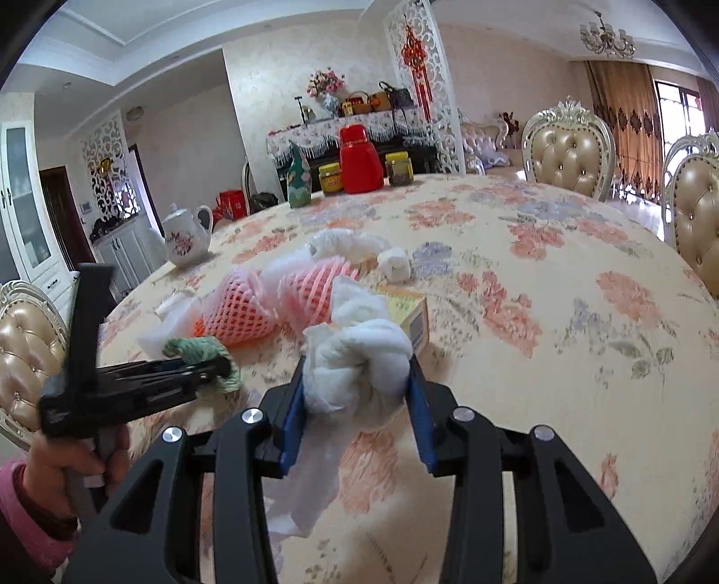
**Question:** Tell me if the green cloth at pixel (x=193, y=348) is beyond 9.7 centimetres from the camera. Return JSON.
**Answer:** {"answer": true}

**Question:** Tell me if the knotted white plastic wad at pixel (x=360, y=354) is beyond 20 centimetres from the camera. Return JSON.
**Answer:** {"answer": false}

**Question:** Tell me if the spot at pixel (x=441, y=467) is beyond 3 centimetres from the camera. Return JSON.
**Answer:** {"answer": true}

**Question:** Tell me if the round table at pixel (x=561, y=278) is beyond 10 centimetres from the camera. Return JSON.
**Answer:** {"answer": true}

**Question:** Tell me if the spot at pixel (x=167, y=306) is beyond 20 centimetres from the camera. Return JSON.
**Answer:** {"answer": true}

